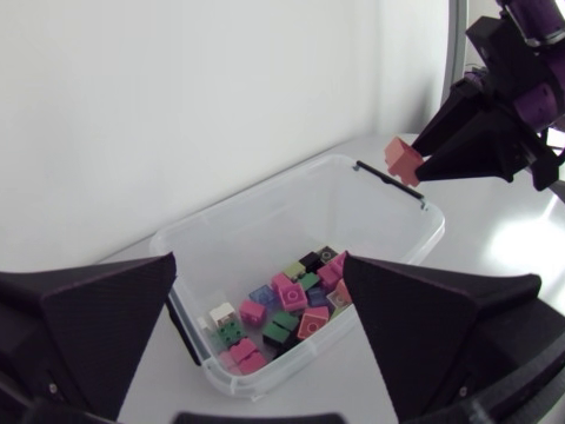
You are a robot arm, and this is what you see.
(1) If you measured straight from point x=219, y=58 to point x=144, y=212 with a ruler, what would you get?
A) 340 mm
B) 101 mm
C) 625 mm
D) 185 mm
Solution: A
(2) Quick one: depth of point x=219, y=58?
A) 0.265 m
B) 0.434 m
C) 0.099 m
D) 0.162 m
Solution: B
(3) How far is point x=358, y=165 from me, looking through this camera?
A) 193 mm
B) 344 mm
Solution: B
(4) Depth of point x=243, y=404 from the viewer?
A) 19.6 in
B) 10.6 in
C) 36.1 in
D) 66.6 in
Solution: B
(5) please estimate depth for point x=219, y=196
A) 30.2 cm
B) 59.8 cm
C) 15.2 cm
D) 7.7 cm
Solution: B
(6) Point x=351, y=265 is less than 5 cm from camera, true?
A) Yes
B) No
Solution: B
